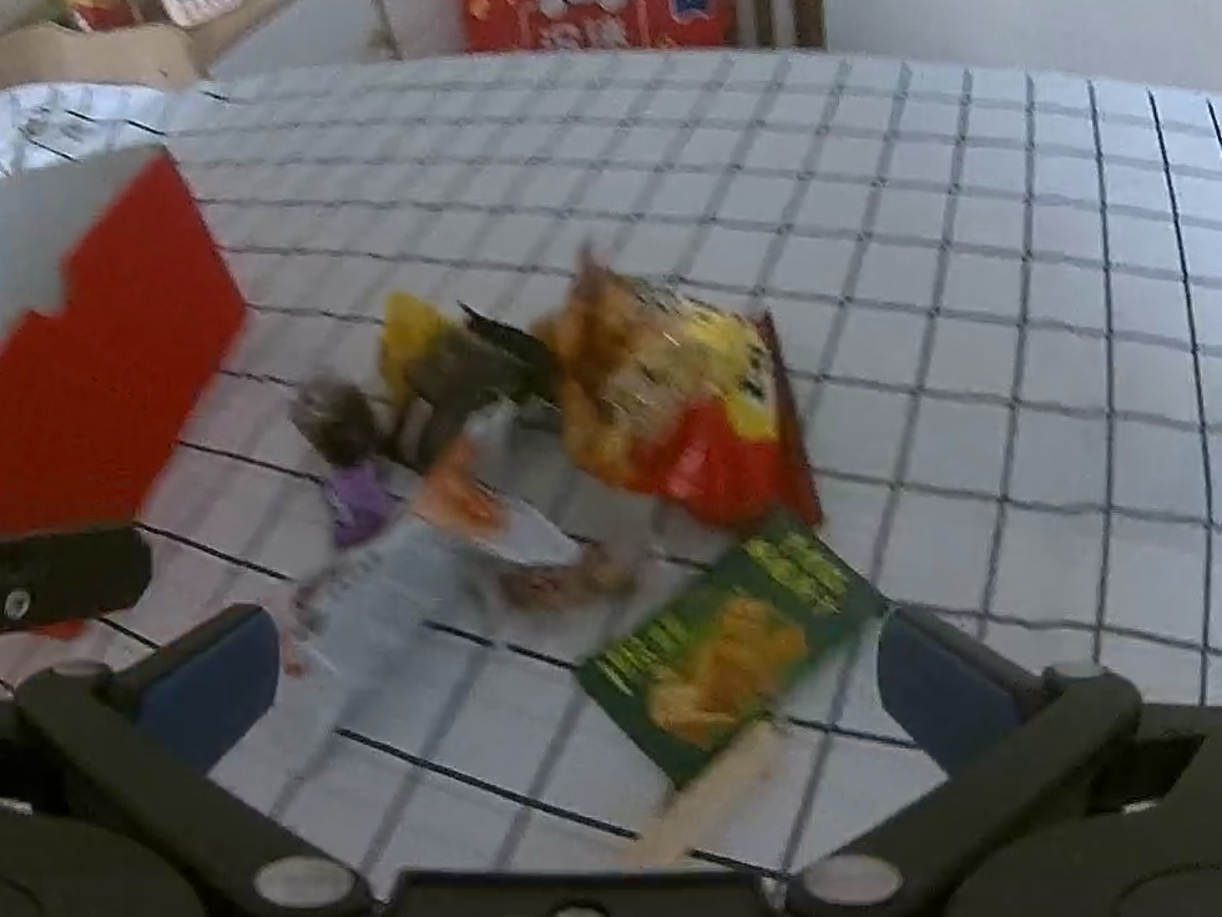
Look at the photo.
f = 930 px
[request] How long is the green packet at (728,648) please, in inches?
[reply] 3.4in
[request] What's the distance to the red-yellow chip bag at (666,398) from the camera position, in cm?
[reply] 28.9cm
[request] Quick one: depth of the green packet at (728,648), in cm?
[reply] 26.6cm
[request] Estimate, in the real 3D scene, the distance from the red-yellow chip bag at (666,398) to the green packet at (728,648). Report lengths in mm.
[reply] 79mm
